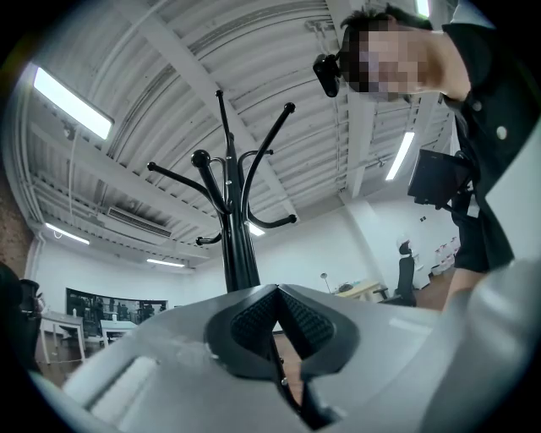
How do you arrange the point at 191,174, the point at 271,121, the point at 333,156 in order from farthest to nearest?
the point at 333,156, the point at 191,174, the point at 271,121

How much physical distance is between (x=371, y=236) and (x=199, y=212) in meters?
3.927

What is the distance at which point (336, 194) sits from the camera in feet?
11.048

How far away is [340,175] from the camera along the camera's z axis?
2.624 metres

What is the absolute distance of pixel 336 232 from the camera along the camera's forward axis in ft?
9.933

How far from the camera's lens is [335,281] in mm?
2599

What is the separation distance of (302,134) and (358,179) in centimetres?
166.4

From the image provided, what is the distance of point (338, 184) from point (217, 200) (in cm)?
343.3

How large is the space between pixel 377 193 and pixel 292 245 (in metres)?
2.785

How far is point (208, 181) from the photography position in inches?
5.41

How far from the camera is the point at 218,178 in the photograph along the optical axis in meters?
1.991

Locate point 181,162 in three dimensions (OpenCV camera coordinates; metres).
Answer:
(-1.383, -0.856, 1.520)

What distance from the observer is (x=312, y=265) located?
286.2 centimetres

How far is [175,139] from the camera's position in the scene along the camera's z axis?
122.3 centimetres

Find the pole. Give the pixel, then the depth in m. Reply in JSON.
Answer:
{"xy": [237, 254], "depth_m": 0.169}

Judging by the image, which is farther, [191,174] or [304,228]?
[304,228]

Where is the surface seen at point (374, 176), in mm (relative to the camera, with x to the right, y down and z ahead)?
(2655, -1205, 2809)

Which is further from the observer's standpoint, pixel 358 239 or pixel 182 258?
pixel 182 258
